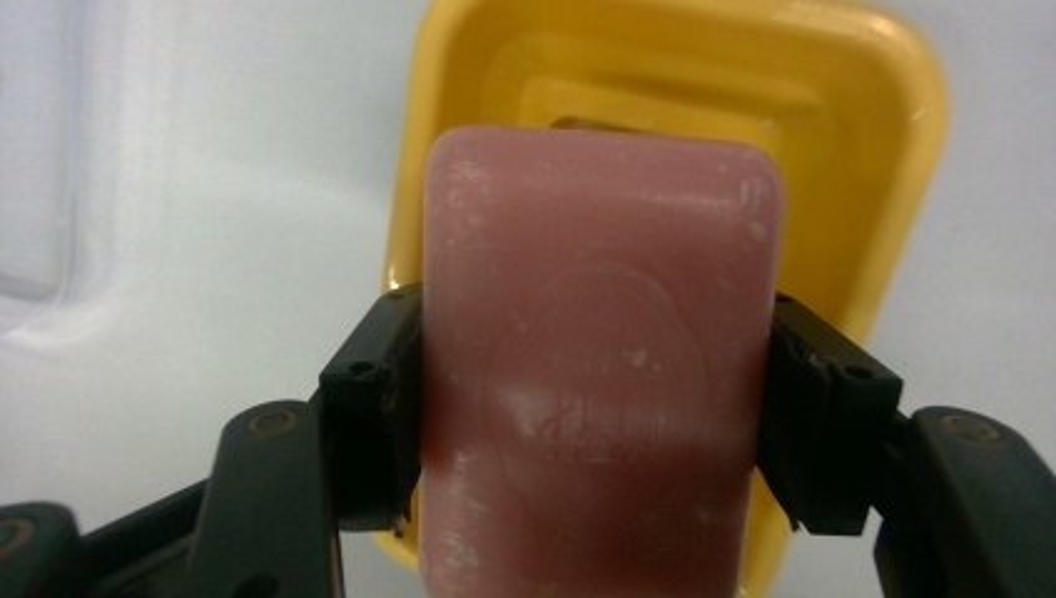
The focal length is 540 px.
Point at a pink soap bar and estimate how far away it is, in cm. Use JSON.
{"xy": [603, 230], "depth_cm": 6.2}
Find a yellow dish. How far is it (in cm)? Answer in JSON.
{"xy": [805, 78], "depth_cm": 10.1}
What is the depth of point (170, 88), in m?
0.135
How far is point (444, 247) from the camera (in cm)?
6.5
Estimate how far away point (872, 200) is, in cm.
9.7
